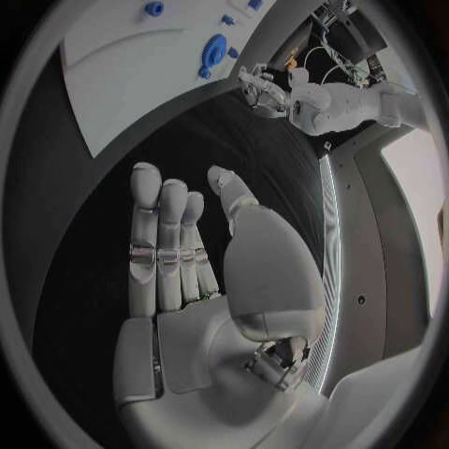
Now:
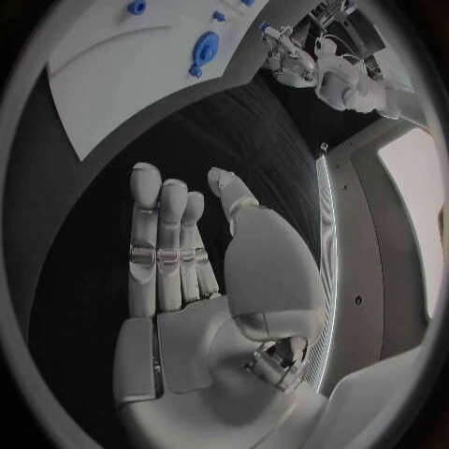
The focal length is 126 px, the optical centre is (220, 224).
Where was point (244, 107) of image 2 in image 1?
[248, 107]
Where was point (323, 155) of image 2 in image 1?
[326, 155]
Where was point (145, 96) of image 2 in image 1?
[157, 96]
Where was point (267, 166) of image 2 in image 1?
[272, 165]
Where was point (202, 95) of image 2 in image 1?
[209, 96]
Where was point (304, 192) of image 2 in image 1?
[308, 192]
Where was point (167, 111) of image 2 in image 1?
[177, 111]
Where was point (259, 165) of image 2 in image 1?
[263, 164]
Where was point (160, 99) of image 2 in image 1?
[171, 99]
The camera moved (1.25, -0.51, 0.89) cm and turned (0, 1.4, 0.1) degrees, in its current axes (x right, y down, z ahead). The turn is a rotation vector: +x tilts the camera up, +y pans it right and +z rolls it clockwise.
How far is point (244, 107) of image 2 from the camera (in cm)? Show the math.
In image 1: (248, 107)
Lens distortion: too large to triangulate
Estimated depth ~ 117.9 cm
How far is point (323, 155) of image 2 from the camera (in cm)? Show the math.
In image 1: (326, 155)
Lens distortion: too large to triangulate
Estimated depth ~ 228.3 cm
